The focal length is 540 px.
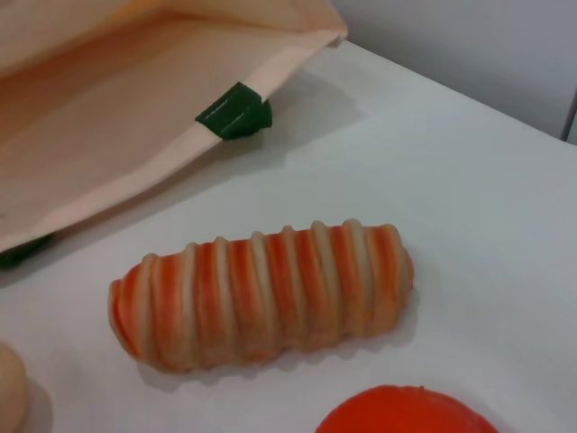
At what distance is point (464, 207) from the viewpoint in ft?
1.040

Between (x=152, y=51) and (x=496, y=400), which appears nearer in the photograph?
(x=496, y=400)

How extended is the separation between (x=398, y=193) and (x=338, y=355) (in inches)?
4.61

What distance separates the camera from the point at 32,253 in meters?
0.322

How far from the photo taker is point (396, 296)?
242 millimetres

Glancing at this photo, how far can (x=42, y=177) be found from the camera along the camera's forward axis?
14.18 inches

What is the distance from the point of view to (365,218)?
318mm

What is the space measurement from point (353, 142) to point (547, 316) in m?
0.167

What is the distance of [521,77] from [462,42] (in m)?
0.056

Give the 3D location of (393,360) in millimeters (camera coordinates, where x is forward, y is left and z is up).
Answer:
(251, -45, -65)

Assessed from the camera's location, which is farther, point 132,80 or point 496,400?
point 132,80

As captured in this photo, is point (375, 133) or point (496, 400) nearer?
point (496, 400)

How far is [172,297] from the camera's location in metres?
0.243

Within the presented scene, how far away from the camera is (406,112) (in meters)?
0.390

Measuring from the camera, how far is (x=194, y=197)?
13.56 inches

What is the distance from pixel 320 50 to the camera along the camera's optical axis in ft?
1.214

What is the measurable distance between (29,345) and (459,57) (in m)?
0.353

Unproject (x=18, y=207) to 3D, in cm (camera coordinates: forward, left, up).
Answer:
(34.1, 17.1, 0.7)

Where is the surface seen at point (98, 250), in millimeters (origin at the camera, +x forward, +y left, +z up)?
(319, 114, -19)

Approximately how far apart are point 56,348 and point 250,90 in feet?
0.621
